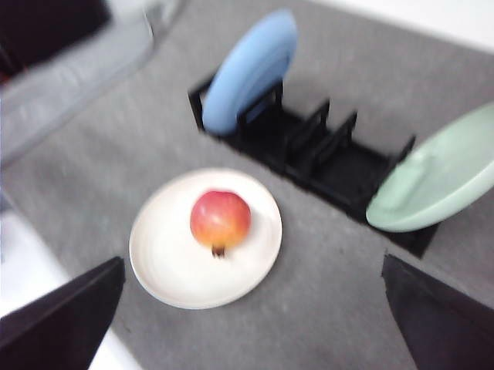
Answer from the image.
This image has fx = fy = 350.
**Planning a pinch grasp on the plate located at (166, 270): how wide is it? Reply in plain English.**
The plate located at (166, 270) is approximately 0.203 meters in width.

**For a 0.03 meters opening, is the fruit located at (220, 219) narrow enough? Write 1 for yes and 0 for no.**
0

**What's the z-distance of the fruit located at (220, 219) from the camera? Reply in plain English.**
The camera depth at the fruit located at (220, 219) is 0.424 meters.

